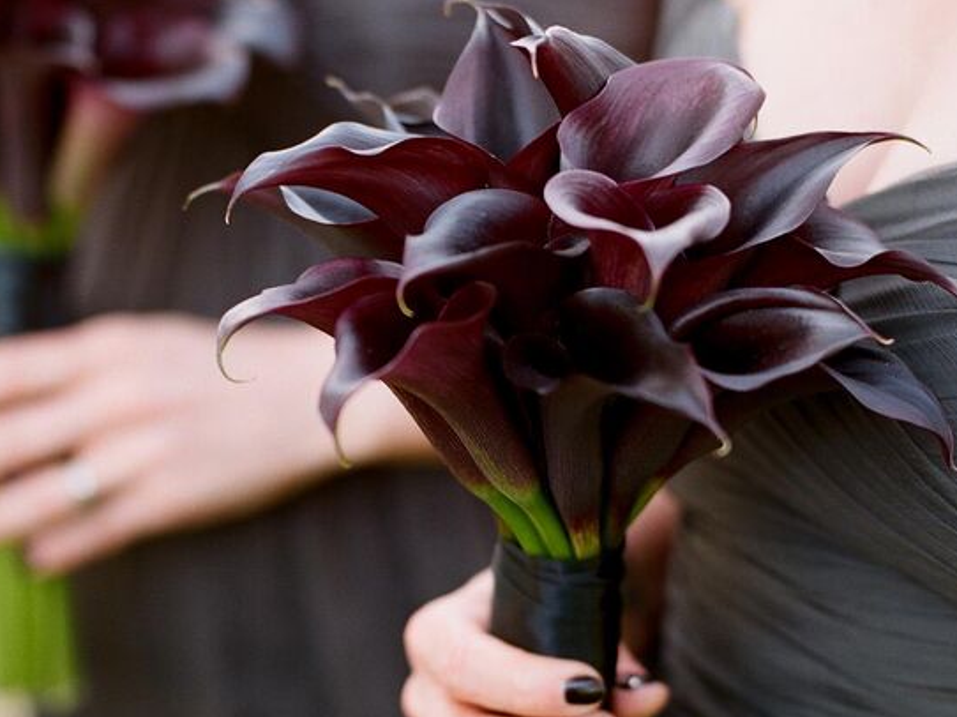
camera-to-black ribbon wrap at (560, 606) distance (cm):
66.3
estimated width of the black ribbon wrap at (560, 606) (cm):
3.5
